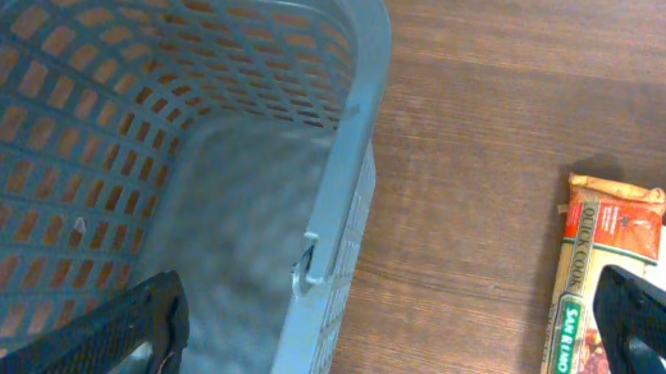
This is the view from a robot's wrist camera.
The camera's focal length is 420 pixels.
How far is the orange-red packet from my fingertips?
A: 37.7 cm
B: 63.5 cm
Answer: A: 37.7 cm
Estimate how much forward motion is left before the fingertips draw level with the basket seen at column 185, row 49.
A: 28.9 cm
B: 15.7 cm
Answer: A: 28.9 cm
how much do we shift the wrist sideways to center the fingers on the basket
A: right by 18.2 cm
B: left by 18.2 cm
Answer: B: left by 18.2 cm
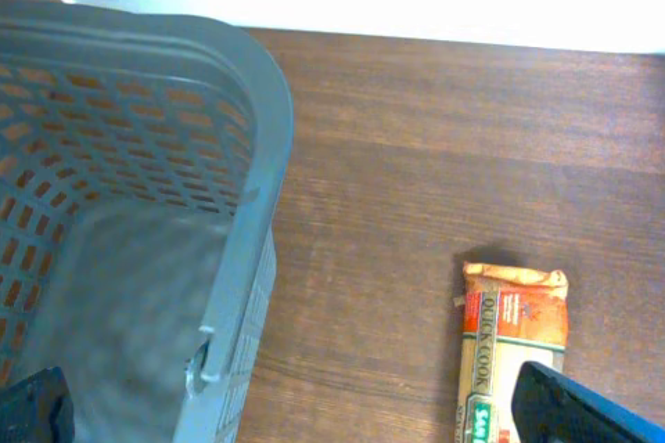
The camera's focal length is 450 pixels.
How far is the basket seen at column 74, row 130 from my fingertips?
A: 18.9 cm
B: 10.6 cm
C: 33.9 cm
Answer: C: 33.9 cm
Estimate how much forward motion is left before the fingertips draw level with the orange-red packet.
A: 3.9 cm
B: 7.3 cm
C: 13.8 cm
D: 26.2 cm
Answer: D: 26.2 cm
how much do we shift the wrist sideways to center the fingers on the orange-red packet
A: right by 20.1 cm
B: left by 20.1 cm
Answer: A: right by 20.1 cm
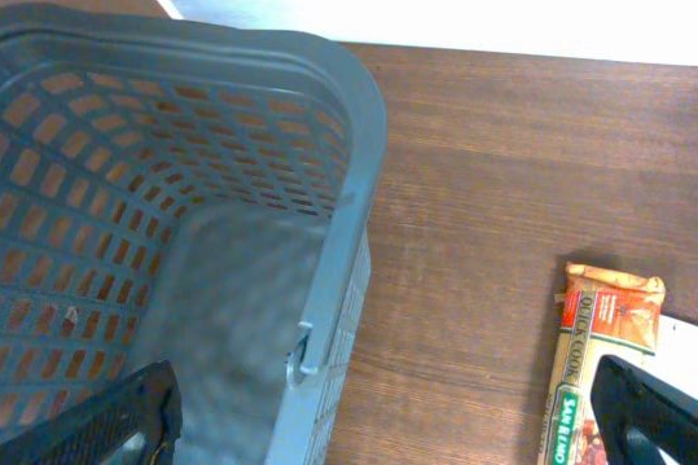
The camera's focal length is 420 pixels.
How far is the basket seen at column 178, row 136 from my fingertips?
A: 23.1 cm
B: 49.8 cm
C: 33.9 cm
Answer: C: 33.9 cm
